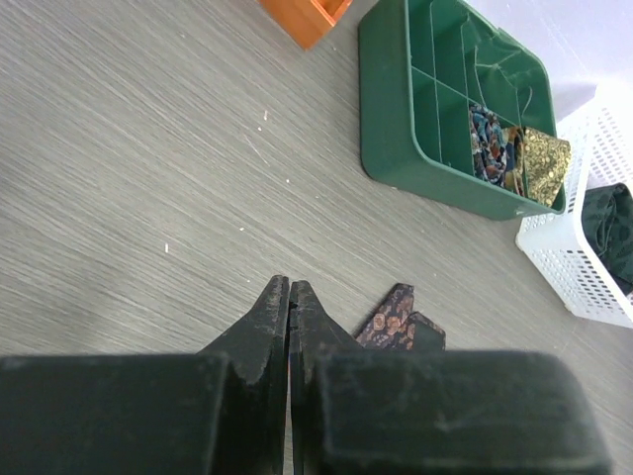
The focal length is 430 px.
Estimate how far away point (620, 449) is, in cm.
69.8
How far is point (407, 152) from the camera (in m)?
0.414
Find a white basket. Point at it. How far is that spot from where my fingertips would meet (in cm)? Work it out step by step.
Where the fingertips would meet: at (287, 291), depth ≈ 14.9 cm
White basket: at (552, 242), depth ≈ 57.3 cm
Ahead = object depth - fingertip depth = 57.3 - 14.9 = 42.4 cm
Right of the fingertips ≈ 35.2 cm
Down from the fingertips ≈ -1.4 cm
Total distance = √(ahead² + right² + down²) = √(42.4² + 35.2² + (-1.4)²) = 55.1 cm
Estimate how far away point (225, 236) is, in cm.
36.3
